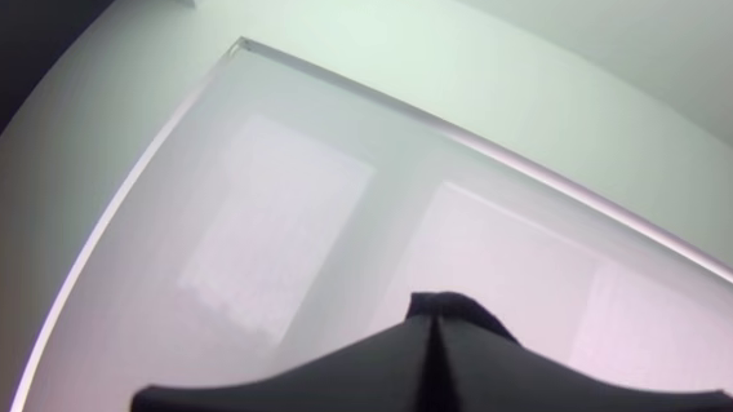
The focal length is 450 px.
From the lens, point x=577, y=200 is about 88 centimeters away.
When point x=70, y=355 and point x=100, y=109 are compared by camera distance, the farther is point x=100, y=109.
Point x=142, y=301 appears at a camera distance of 80 centimeters.
